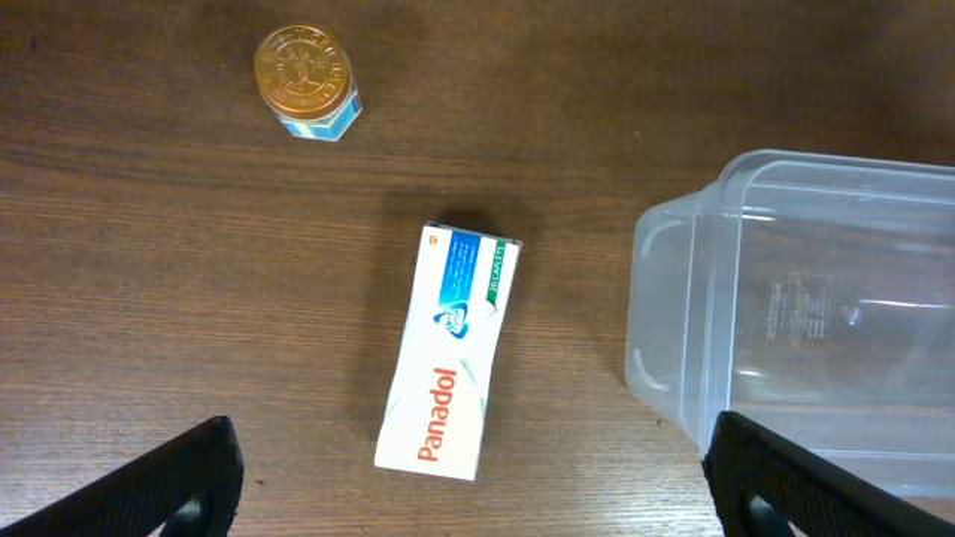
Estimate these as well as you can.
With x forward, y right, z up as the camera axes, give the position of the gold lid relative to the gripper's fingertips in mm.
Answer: (111, -75, 118)
